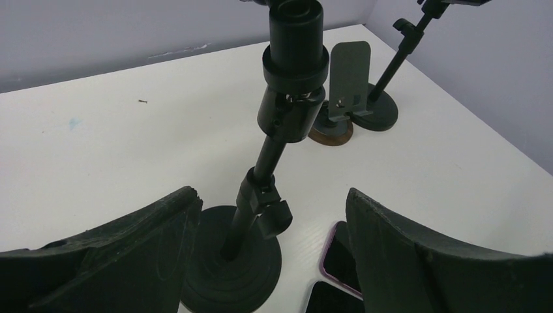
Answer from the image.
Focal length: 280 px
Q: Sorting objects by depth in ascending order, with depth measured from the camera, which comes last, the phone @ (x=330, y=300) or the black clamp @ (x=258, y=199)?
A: The phone
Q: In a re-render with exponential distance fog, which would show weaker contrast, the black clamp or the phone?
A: The phone
